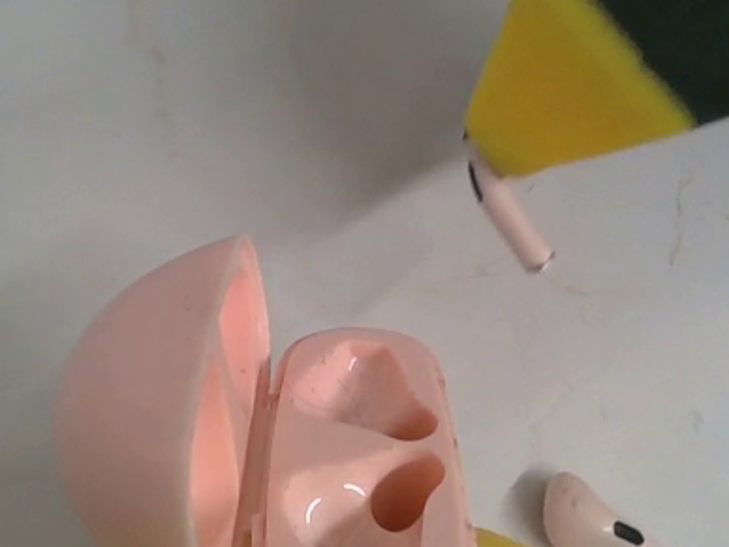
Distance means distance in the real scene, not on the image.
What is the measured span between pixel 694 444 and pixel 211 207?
12.8cm

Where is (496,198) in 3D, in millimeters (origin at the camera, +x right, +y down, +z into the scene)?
(26, -14, 144)

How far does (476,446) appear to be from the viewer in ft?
0.515

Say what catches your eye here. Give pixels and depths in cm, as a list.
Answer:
- pale pink charging case (361, 512): 7.3 cm

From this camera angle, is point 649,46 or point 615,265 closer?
point 649,46

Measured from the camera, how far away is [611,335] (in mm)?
188

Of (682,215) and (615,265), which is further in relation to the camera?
(682,215)

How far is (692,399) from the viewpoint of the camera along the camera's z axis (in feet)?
0.608

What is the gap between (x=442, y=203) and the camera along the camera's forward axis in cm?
19.2

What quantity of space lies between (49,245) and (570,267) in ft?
0.416

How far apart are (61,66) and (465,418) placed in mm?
124

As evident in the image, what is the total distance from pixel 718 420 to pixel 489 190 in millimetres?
93

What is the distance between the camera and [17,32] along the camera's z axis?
175 mm

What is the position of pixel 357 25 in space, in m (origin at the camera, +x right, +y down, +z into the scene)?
(-0.002, -0.073, 0.219)

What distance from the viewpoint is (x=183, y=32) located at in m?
0.194

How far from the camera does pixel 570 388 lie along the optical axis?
174 millimetres

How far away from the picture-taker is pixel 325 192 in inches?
7.11

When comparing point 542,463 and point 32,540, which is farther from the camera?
point 542,463
